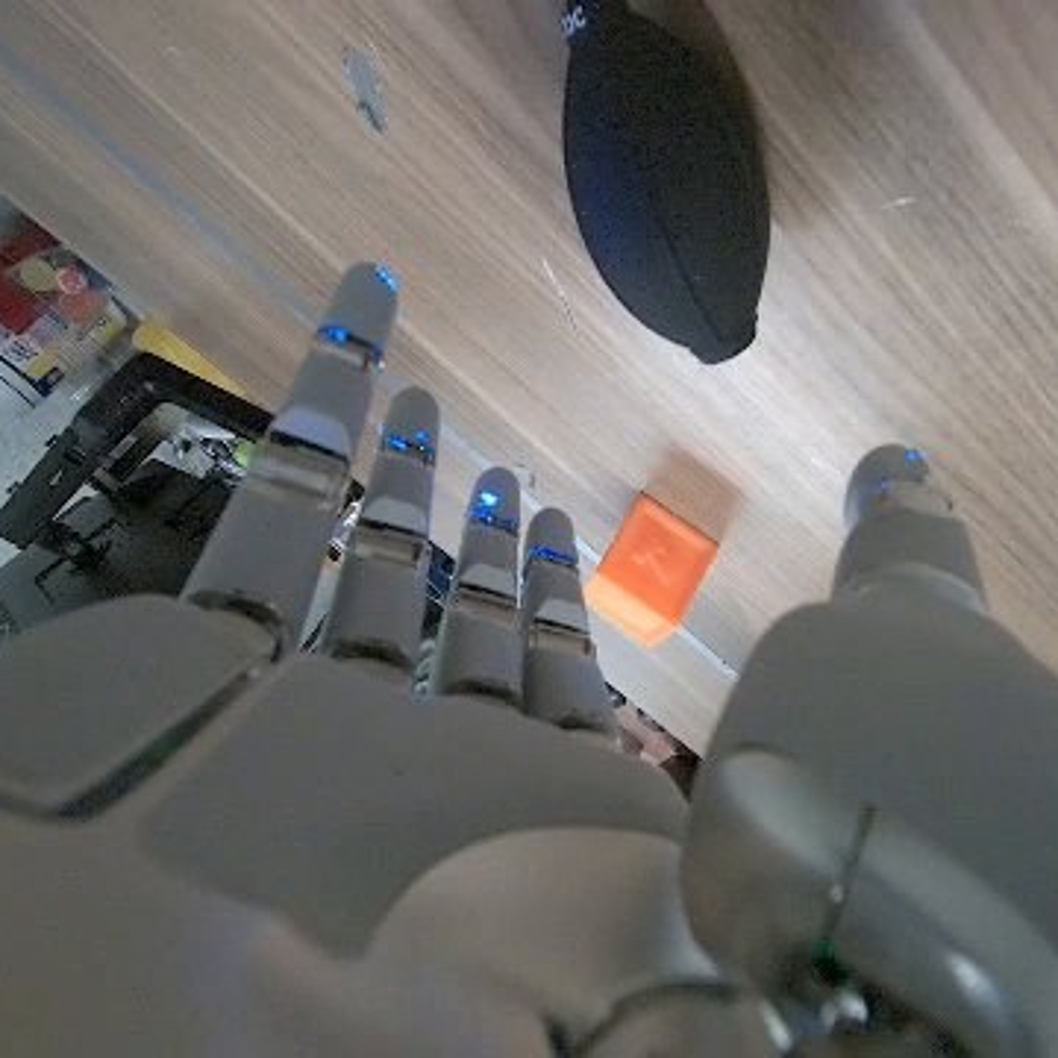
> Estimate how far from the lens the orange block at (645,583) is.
37.3 cm
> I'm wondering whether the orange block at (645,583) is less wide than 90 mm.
yes
